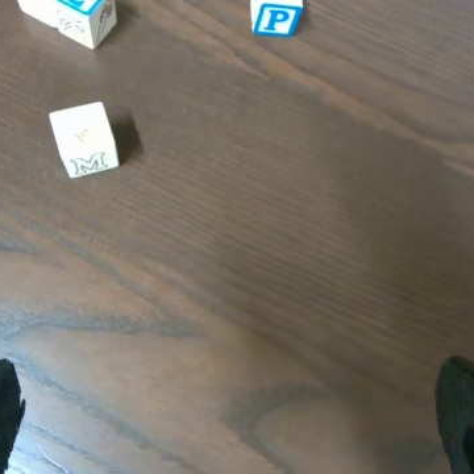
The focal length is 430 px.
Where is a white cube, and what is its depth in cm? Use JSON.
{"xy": [77, 25], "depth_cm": 27.3}
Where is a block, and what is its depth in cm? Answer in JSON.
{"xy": [83, 133], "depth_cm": 23.9}
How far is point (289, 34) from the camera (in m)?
0.316
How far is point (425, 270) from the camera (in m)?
0.276
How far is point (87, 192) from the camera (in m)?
0.259
